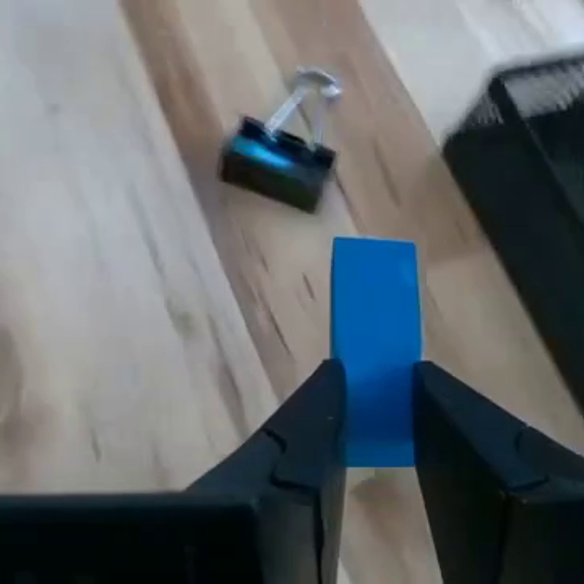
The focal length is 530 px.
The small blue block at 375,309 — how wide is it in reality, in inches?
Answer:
approx. 0.7 inches
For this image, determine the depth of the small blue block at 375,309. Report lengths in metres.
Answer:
approx. 0.110 metres
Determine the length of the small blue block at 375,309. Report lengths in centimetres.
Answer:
approx. 4.8 centimetres
